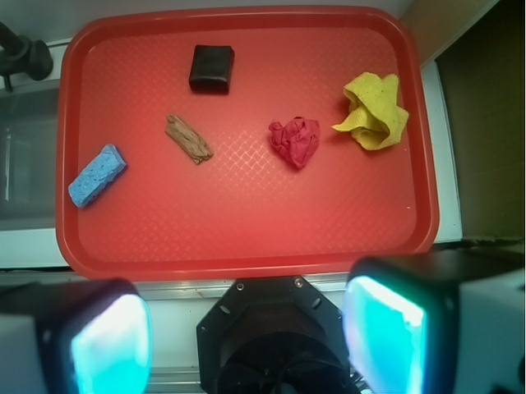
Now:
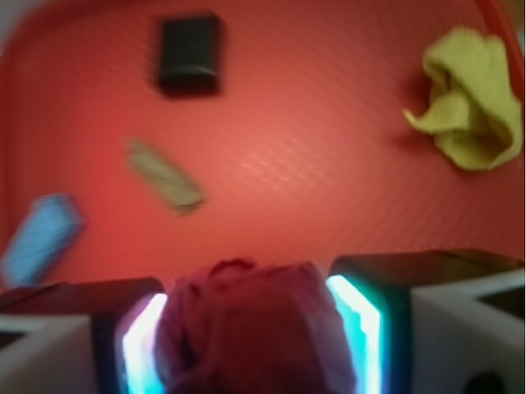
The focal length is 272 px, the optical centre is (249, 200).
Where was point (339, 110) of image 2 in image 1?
[297, 111]
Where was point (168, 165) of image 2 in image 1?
[191, 133]
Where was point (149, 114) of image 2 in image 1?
[181, 101]
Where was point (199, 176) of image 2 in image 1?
[210, 142]
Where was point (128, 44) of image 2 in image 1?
[171, 55]
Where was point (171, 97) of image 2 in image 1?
[196, 92]
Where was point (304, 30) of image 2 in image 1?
[281, 63]
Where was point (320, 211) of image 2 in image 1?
[283, 168]
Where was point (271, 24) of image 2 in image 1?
[262, 56]
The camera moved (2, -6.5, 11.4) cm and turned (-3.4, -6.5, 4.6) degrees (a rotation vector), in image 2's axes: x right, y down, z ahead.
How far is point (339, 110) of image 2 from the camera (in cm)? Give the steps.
Same point in image 1: (297, 111)
Lens distortion: small
Corrected for the turn = (297, 111) rotated by (3.4, 6.5, -4.6) degrees = (323, 85)
Disparity in y = 85 - 110 = -25 px
Pixels from centre = 85 - 200 = -115 px
Depth = (focal length · move down - pixels from centre · move ahead) / disparity = (272 · (-6.5) - (-115) · 11.4) / (-25) = (-1768 - (-1311)) / (-25) = -457 / (-25) = 18.3 cm
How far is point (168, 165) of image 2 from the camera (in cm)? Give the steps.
Same point in image 1: (191, 133)
Lens distortion: small
Corrected for the turn = (191, 133) rotated by (3.4, 6.5, -4.6) degrees = (216, 121)
Disparity in x = 216 - 168 = 48 px
Pixels from centre = 216 - 249 = -33 px
Depth = (focal length · move right - pixels from centre · move ahead) / disparity = (272 · 2 - (-33) · 11.4) / 48 = (544 - (-376.2)) / 48 = 920.2 / 48 = 19.2 cm
